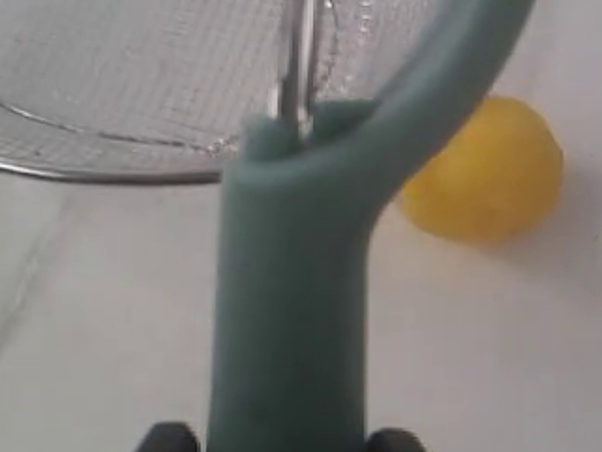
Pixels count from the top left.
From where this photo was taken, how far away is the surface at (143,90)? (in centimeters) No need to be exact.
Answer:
The z-distance from the camera to the surface at (143,90) is 41 cm.
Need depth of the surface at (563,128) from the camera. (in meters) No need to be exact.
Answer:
The surface at (563,128) is at a depth of 0.39 m.
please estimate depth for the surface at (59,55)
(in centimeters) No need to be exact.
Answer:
The estimated depth of the surface at (59,55) from the camera is 43 cm.
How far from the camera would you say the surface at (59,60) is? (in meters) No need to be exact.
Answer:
The surface at (59,60) appears at a camera distance of 0.42 m.
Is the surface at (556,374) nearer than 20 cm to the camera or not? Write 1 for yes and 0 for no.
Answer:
0
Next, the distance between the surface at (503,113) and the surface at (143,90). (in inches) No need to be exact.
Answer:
The real-world distance between the surface at (503,113) and the surface at (143,90) is approximately 6 in.
